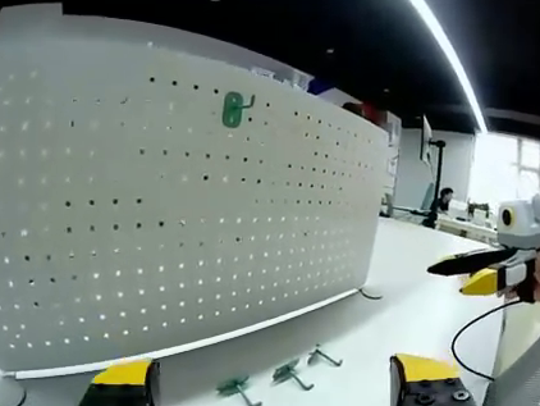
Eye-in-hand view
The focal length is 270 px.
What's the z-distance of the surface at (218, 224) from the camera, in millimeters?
327 mm
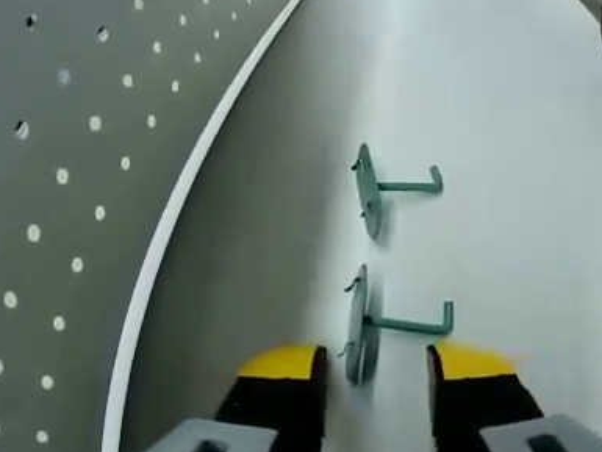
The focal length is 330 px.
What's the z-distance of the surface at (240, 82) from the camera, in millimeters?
224 mm
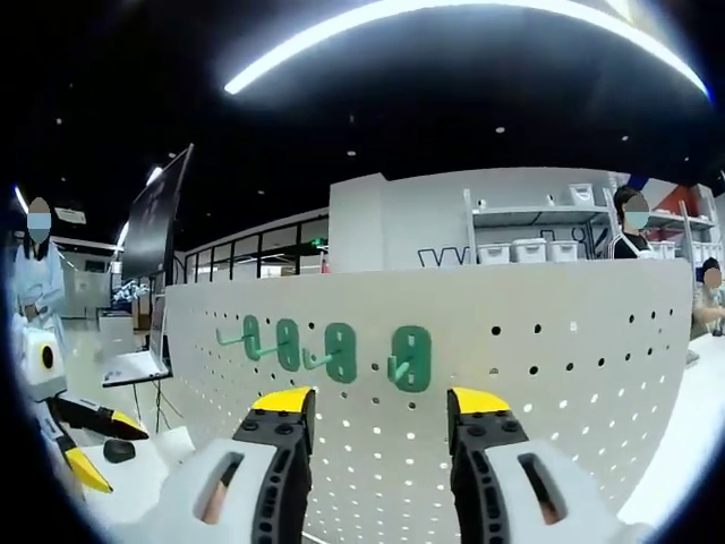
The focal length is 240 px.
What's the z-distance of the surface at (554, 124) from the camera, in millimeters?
1543 mm
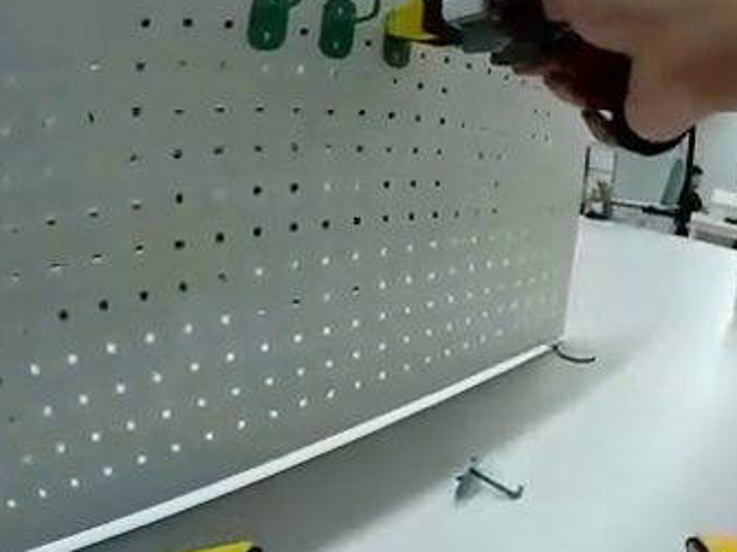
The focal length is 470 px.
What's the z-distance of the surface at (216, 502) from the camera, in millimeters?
298 mm
